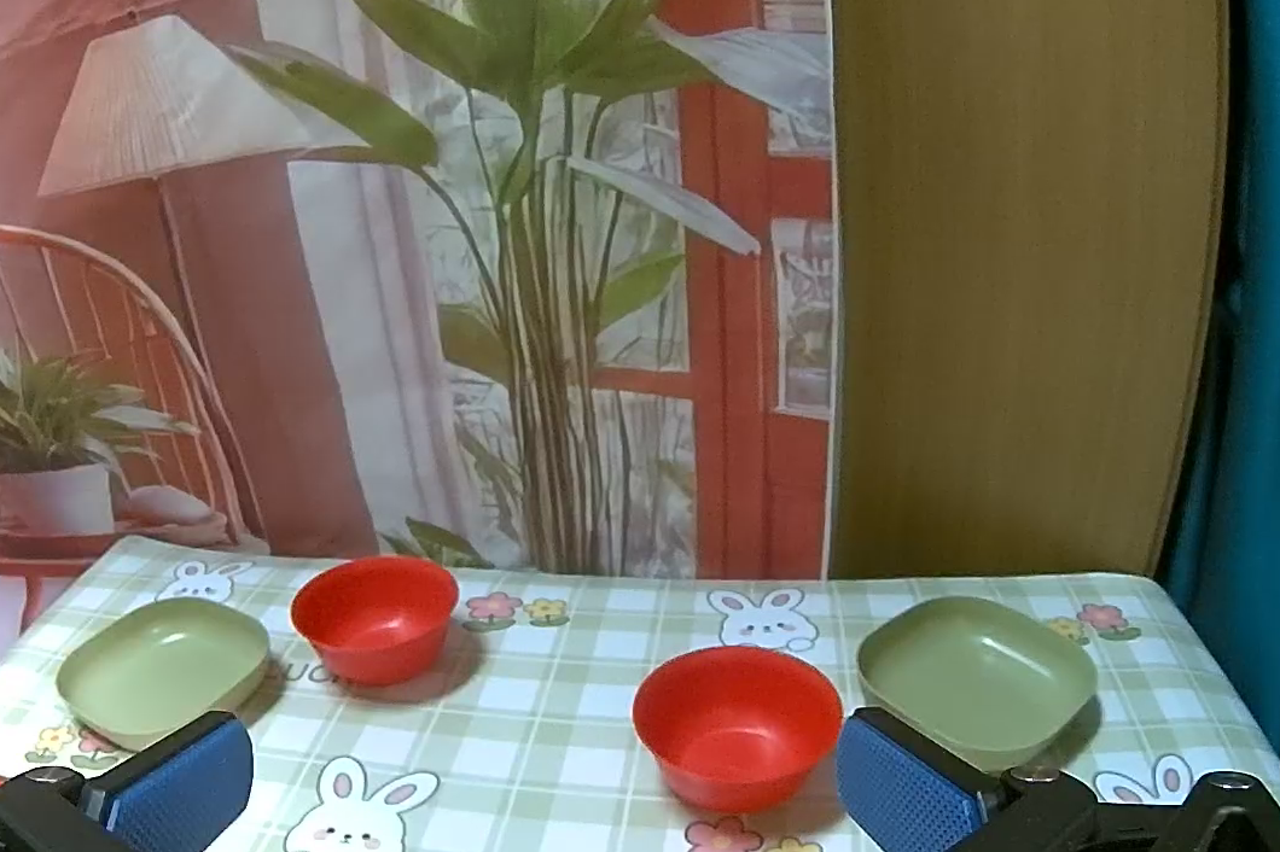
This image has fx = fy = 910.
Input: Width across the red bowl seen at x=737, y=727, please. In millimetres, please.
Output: Probably around 112 mm.
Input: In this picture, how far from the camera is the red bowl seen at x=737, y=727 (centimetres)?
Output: The camera is 54.3 cm from the red bowl seen at x=737, y=727.
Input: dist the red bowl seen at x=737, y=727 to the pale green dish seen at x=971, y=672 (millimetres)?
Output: Roughly 178 mm in a straight line.
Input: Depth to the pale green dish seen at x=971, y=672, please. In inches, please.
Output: 22.3 in, roughly.
